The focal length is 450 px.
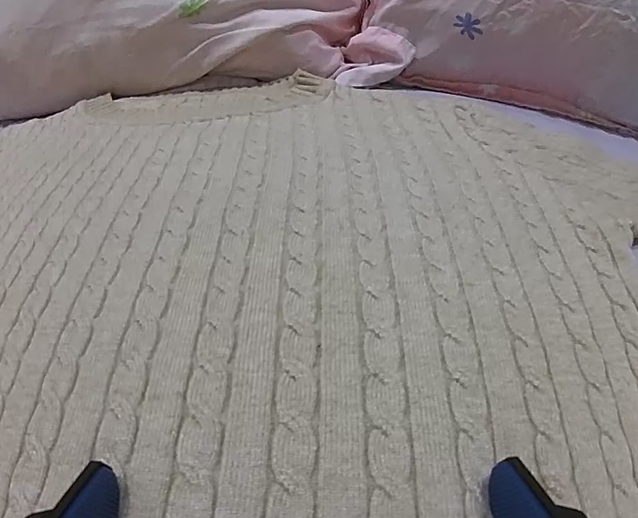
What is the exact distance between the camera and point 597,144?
0.334m

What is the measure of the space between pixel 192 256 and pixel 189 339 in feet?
0.151

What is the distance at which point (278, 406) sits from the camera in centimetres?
13.0

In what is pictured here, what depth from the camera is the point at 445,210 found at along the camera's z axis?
0.214 metres

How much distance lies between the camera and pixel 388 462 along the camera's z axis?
0.115 meters

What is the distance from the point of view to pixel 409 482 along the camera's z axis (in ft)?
0.363

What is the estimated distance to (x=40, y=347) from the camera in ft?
0.475

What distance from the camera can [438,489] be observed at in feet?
0.357

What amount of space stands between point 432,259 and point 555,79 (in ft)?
1.032

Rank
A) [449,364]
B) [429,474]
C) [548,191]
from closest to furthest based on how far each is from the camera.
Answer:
[429,474] → [449,364] → [548,191]

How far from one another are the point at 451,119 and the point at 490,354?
21.5cm

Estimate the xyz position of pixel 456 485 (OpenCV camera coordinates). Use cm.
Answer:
(4.0, 6.2, 10.9)

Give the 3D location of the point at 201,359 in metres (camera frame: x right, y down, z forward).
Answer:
(-0.040, 0.033, 0.143)

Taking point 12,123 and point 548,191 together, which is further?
point 12,123

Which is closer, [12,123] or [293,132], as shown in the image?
[293,132]

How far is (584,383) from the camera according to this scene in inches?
5.33

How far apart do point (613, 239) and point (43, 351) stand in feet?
0.901

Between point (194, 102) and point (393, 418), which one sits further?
point (194, 102)

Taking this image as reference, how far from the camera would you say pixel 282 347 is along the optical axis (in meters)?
0.147

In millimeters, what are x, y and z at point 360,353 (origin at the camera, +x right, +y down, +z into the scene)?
(14, 31, 146)

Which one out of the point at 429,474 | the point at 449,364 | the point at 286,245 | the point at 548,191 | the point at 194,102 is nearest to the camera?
the point at 429,474

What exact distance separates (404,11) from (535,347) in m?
0.338

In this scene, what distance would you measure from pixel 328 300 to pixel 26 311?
12.8 cm
